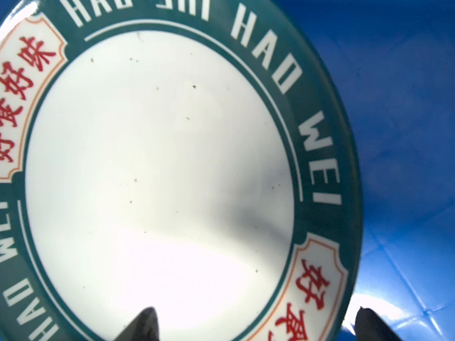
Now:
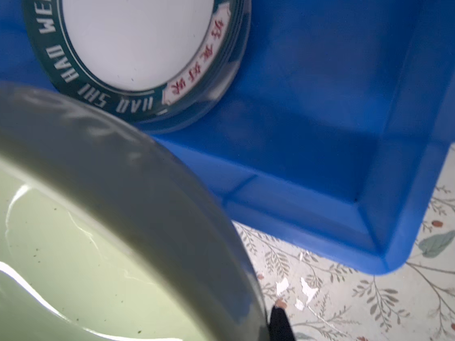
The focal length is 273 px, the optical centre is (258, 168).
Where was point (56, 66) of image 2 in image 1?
[20, 319]
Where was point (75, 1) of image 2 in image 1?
[50, 205]
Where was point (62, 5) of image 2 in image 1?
[27, 214]
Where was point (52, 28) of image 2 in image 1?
[12, 252]
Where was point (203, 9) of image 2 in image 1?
[272, 228]
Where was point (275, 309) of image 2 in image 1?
moved
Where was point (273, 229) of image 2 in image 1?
out of view
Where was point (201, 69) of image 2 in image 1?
out of view
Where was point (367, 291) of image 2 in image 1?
out of view
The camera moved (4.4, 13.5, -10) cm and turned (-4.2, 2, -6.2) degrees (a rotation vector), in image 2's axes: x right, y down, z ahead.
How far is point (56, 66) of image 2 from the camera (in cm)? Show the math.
Match in image 1: (20, 319)
Lens distortion: small, but non-square pixels can throw off triangulation
Estimated depth ≈ 24.3 cm
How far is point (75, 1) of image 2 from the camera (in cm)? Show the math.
Match in image 1: (50, 205)
Lens distortion: small, but non-square pixels can throw off triangulation
Estimated depth ≈ 24.3 cm
